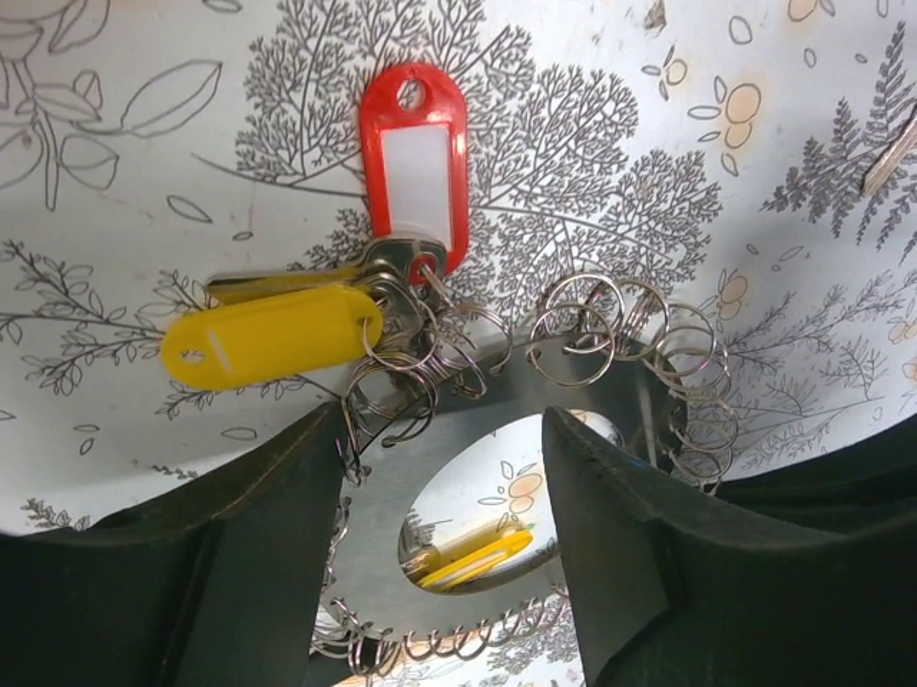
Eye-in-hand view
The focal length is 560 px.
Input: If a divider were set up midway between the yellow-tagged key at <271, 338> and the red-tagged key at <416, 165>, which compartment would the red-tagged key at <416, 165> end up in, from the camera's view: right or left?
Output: Right
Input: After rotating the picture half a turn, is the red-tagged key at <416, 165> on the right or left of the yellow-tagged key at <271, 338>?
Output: Left
